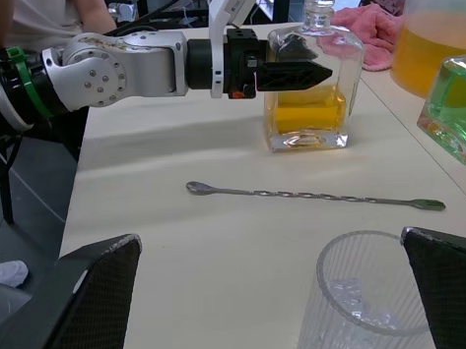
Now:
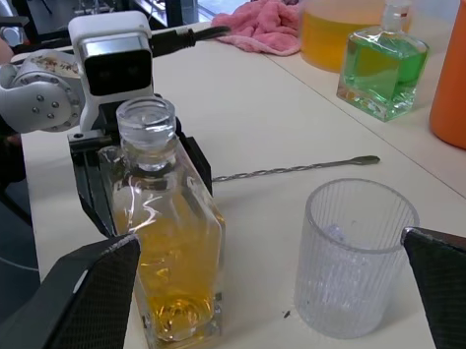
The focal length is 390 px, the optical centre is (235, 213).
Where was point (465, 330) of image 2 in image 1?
on the gripper
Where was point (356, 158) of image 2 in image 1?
[417, 200]
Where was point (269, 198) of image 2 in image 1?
[307, 225]
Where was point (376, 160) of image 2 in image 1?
[441, 207]
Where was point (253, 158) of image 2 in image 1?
[304, 178]
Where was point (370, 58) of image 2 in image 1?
[463, 89]
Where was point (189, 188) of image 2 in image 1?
moved
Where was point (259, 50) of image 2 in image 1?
hidden
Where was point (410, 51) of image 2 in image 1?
out of view
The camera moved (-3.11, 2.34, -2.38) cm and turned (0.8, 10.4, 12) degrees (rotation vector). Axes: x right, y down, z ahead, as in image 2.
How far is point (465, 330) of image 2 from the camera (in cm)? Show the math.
Same point in image 1: it moves with the camera, so can't triangulate
Estimated depth ~ 7.7 cm
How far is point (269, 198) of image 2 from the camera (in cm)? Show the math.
Same point in image 1: (307, 225)
Lens distortion: small
Corrected for the turn = (307, 225) rotated by (-0.8, -10.4, -12) degrees = (237, 223)
Parallax in x = 237 - 269 = -32 px
Pixels from centre = 237 - 235 = 2 px
Depth = (focal length * move right - pixels from centre * move ahead) / parallax = (390 * (-3.11) - 2 * (-2.38)) / (-32) = (-1212.9 - (-4.76)) / (-32) = -1208.14 / (-32) = 37.8 cm
